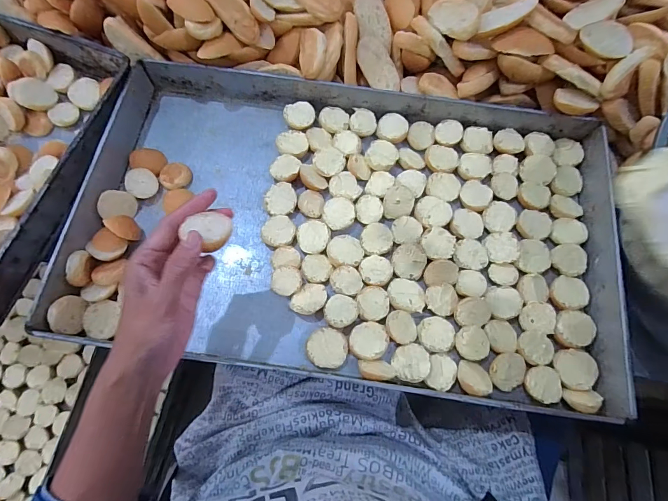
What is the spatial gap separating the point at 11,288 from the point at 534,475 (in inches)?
24.29

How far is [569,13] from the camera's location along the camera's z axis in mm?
473

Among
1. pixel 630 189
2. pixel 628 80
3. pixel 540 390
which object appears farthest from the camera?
pixel 628 80

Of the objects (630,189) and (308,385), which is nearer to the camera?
(630,189)

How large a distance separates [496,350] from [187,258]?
1.125 ft

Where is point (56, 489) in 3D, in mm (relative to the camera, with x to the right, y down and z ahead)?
(-208, 179, 279)

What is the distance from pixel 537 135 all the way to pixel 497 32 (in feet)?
0.463

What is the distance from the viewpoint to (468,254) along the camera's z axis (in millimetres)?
458

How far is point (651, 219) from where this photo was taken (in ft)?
0.781

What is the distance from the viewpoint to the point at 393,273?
1.475ft

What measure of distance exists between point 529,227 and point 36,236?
0.592 m

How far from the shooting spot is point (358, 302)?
0.433 meters

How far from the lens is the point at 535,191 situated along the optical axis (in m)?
0.484

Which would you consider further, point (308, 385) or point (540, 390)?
point (308, 385)

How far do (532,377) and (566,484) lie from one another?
28.46 inches

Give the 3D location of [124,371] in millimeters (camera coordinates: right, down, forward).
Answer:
(-163, 94, 289)

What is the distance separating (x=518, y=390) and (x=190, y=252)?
377 millimetres

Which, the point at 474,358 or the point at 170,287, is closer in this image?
the point at 170,287

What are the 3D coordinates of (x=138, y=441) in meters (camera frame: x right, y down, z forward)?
(-0.161, 0.157, 0.306)

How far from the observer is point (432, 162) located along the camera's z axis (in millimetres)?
494

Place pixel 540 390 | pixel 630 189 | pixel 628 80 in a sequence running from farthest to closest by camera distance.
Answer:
pixel 628 80, pixel 540 390, pixel 630 189

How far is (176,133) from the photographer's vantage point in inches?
20.28

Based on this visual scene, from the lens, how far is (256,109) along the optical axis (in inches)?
20.78
